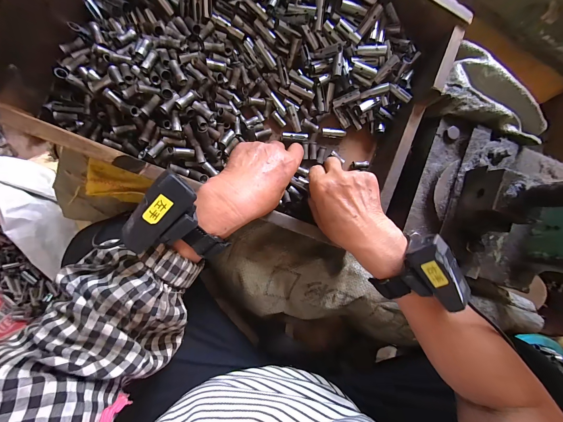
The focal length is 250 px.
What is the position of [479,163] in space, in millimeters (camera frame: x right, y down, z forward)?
(275, -66, 344)

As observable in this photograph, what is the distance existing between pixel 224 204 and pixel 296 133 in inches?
6.73

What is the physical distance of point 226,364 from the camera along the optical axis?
351 millimetres

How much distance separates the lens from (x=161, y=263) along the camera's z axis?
0.23 metres

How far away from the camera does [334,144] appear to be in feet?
1.23

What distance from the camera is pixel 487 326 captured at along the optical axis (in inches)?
9.80

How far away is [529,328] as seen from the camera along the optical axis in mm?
377

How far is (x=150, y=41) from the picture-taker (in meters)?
0.28

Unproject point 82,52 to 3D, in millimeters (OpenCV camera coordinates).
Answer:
(-230, -183, 285)

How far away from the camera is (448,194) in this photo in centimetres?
35.4

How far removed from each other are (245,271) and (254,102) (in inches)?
9.21

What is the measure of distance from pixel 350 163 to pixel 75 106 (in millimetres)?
361

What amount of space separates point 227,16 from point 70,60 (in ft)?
0.63

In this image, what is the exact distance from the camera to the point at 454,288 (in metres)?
0.22

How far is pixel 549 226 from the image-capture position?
13.54 inches

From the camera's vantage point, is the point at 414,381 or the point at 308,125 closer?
the point at 308,125

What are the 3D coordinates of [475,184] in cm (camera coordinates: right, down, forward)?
(25.5, -3.5, 32.6)

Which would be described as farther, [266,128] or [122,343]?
[266,128]

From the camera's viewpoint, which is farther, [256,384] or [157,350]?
[256,384]

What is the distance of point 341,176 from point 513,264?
0.32 m

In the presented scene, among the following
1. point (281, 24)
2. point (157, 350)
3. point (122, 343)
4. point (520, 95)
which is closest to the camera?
point (122, 343)

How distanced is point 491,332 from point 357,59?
0.35 meters

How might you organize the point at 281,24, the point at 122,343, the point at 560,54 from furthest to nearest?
the point at 560,54 > the point at 281,24 > the point at 122,343
